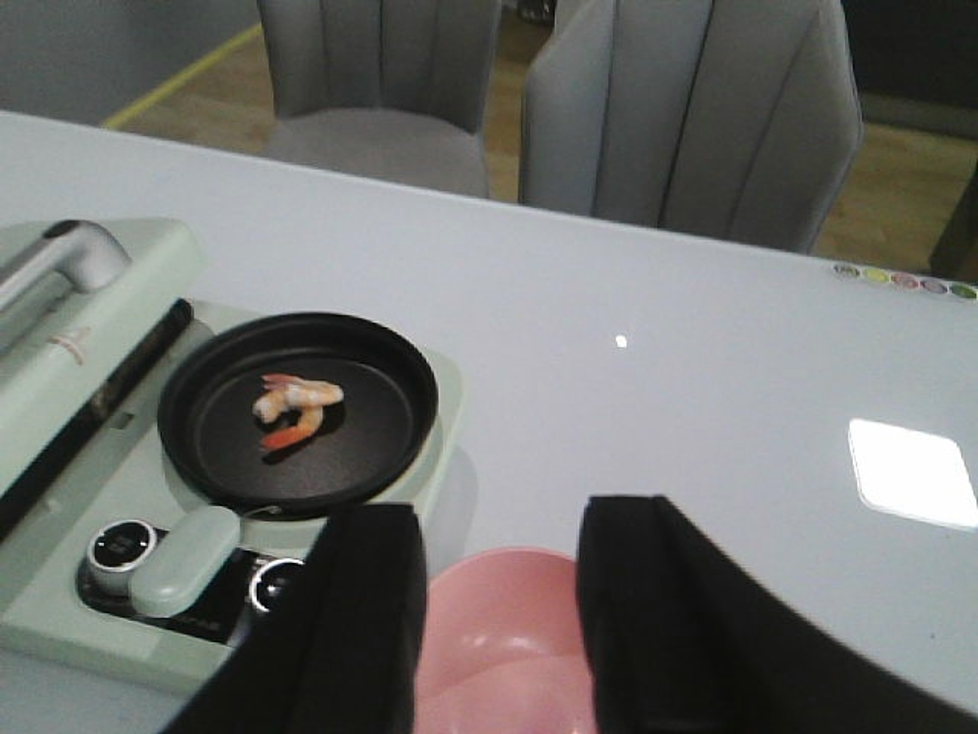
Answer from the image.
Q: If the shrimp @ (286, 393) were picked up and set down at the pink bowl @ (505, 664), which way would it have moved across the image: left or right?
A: right
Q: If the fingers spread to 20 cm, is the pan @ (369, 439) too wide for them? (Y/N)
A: N
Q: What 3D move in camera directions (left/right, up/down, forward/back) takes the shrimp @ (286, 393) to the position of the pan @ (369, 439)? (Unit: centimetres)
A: right by 5.1, down by 2.9, forward by 0.1
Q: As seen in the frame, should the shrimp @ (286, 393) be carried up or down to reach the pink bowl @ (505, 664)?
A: down
